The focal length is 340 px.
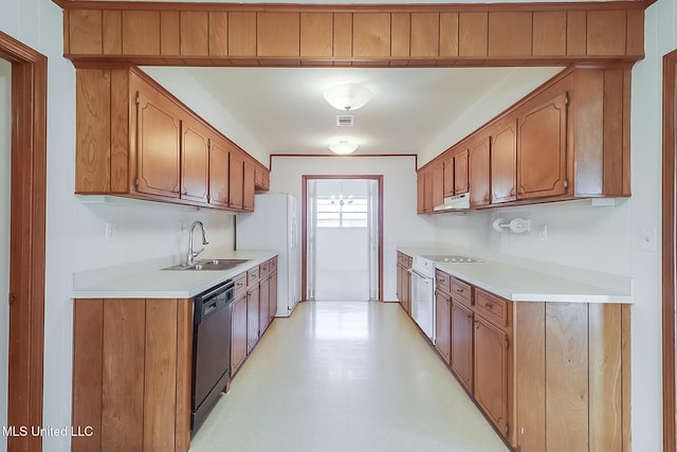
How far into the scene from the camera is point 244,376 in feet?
9.23

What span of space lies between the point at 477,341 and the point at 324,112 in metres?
2.50

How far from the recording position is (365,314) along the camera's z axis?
4.67m

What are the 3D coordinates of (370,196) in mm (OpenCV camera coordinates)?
(528, -485, 5586)

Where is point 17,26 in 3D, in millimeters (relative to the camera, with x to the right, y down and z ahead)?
(-1445, -895, 1536)

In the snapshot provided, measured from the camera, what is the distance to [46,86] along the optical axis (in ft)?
5.50

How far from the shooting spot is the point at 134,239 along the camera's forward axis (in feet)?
7.80

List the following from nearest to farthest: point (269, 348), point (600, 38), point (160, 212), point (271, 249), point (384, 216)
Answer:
point (600, 38), point (160, 212), point (269, 348), point (271, 249), point (384, 216)

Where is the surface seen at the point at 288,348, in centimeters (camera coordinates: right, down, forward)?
(-50, 123, 341)

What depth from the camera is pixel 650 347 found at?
1690 mm

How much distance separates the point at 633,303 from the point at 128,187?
2.73 m

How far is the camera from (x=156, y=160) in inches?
81.1

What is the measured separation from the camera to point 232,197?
351 centimetres

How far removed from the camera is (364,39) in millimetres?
1724

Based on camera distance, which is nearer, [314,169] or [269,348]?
[269,348]

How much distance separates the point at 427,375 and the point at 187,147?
2588mm

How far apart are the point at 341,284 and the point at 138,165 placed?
5.64 metres

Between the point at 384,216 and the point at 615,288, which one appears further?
the point at 384,216

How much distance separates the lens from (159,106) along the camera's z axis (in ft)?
6.87

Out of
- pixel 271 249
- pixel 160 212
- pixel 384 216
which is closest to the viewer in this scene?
pixel 160 212

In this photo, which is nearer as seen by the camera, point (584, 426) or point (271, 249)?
point (584, 426)

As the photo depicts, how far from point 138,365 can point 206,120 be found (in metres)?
2.08

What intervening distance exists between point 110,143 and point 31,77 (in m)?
0.41
